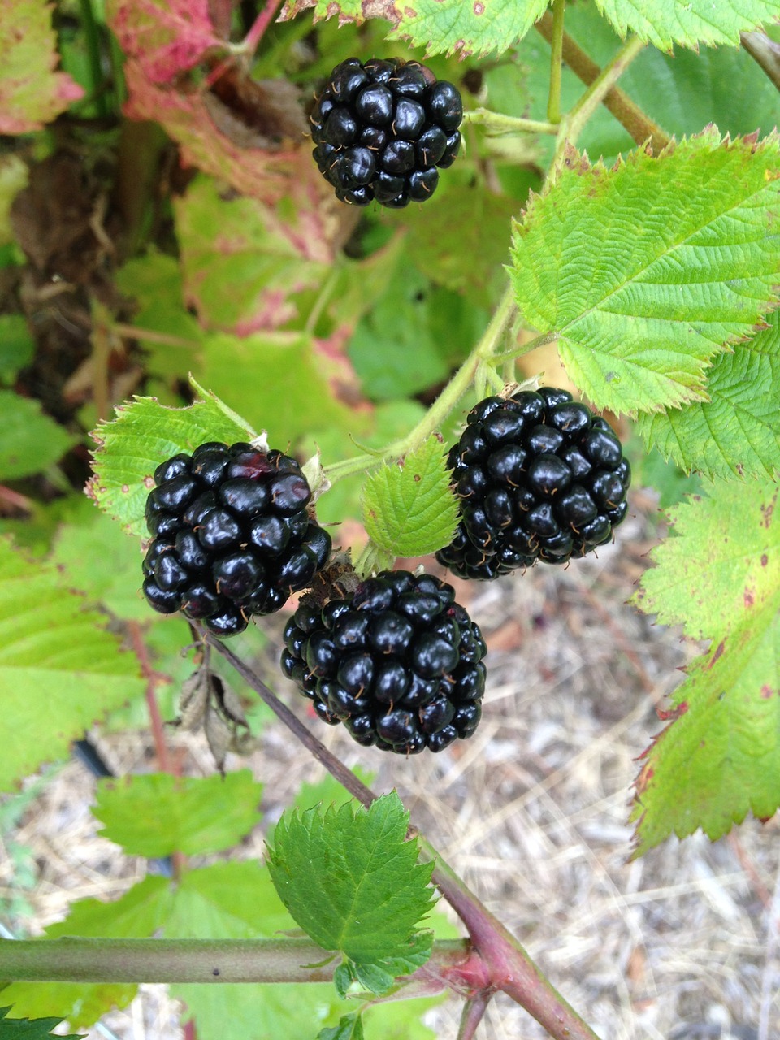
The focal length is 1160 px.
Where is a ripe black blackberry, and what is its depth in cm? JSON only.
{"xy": [391, 663], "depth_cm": 13.4}
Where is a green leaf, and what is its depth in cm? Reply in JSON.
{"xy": [353, 880], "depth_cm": 14.0}
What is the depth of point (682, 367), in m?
0.153
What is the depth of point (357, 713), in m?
0.135
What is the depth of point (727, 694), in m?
0.186
